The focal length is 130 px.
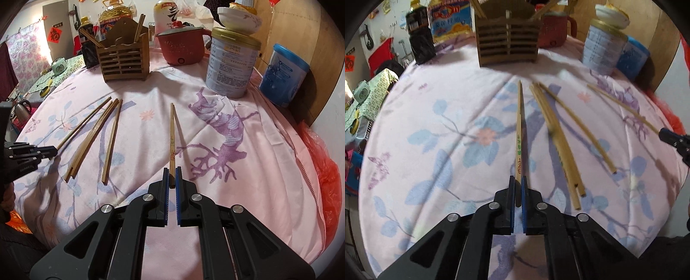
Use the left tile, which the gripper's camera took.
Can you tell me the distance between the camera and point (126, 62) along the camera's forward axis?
0.314 m

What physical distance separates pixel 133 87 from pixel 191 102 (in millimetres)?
164

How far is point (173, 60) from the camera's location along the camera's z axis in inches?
15.80

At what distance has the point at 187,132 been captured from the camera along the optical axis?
23.9 cm

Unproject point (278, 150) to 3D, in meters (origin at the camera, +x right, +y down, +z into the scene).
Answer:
(0.213, 0.025, 0.203)

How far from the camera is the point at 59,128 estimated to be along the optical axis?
0.240m

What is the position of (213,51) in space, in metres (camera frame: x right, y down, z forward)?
(0.101, -0.214, 0.266)

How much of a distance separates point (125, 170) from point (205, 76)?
1.161 feet

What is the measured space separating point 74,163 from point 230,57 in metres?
0.388

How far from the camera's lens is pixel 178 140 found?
22.8cm

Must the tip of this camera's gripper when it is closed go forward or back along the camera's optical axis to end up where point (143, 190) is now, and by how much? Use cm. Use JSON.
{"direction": "forward", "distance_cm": 4.4}

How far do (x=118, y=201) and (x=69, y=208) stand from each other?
92mm

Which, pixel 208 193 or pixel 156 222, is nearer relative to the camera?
pixel 156 222

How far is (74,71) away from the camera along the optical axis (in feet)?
4.122

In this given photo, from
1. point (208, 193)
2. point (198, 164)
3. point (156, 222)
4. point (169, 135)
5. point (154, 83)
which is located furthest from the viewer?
point (154, 83)

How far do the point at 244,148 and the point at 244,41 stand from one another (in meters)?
0.227

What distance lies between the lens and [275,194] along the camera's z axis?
0.494 ft

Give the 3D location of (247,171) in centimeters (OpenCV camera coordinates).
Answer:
(12.0, 5.3, 18.4)

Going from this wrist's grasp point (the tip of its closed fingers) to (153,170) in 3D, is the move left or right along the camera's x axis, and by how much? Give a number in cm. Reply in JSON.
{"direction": "left", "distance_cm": 3.1}

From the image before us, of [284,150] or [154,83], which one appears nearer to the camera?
[284,150]

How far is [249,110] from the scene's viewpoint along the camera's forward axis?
0.905ft

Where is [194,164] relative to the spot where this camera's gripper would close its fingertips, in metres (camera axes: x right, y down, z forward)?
(0.032, 0.004, 0.071)

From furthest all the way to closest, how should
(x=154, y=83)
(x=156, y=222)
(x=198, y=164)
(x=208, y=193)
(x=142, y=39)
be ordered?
(x=154, y=83)
(x=142, y=39)
(x=198, y=164)
(x=208, y=193)
(x=156, y=222)

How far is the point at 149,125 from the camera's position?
0.814ft

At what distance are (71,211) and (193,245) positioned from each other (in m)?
0.183

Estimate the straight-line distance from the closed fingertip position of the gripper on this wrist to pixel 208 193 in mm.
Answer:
76

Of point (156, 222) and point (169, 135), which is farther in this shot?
point (169, 135)
